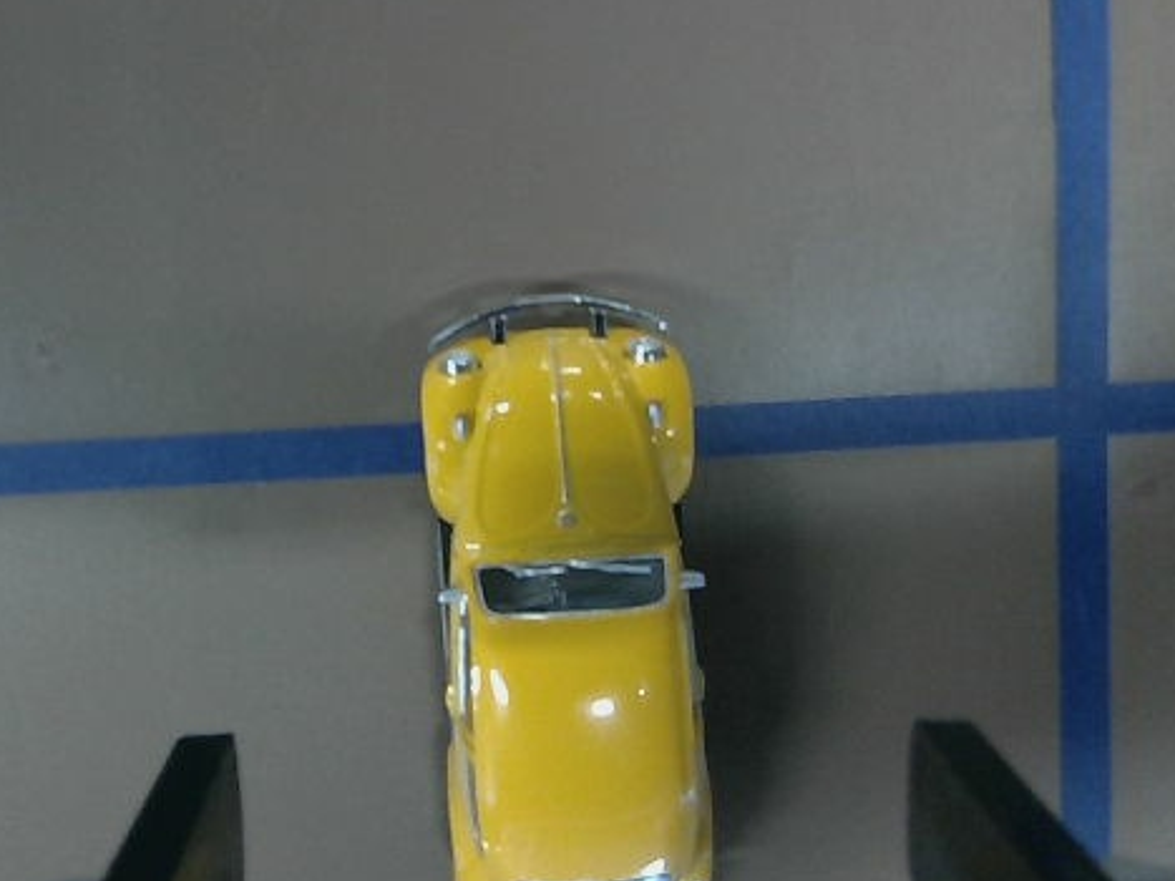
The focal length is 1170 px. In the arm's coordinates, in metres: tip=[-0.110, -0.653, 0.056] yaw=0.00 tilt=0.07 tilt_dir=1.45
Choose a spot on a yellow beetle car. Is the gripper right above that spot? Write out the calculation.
Yellow beetle car: at (569, 675)
Spot straight below the gripper: (552, 701)
Gap right in the image ≈ 0.003 m
Gap up in the image ≈ 0.004 m
Image right, in the arm's axes = (cos(yaw), sin(yaw)) = (cos(0.00), sin(0.00)) = (1.000, 0.000)
Image up, in the arm's axes = (-sin(yaw), cos(yaw)) = (0.000, 1.000)
Move = gap right × image right + gap up × image up = 0.003 × (1.000, 0.000) + 0.004 × (0.000, 1.000) = (0.003, 0.004) m
Target = tip + move = (-0.110, -0.653) + (0.003, 0.004) = (-0.107, -0.649) m
Distance to move = √(0.003² + 0.004²) = 0.005 m
Lined up (within 0.02 m)? 0.005 < 0.02, so yes
